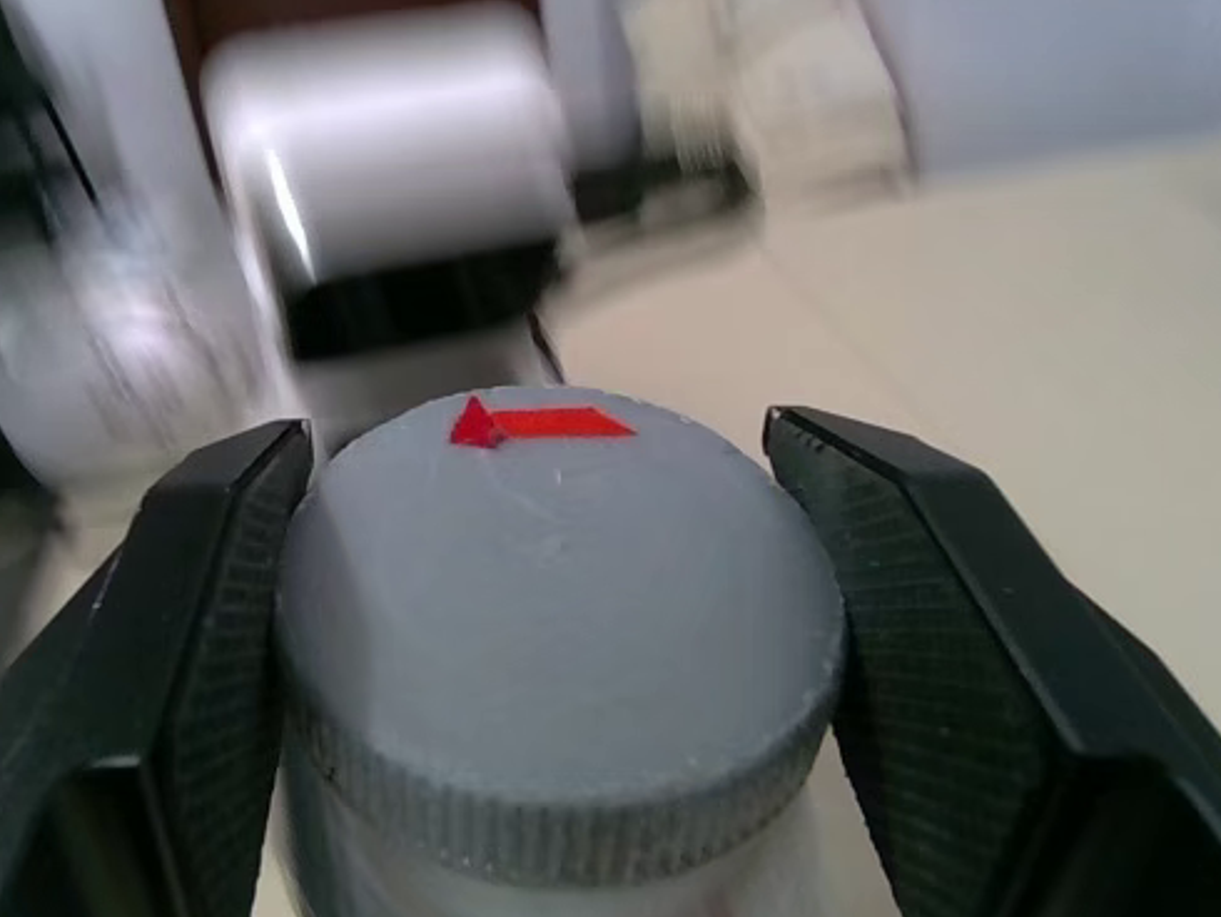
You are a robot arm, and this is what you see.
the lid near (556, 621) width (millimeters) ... 44
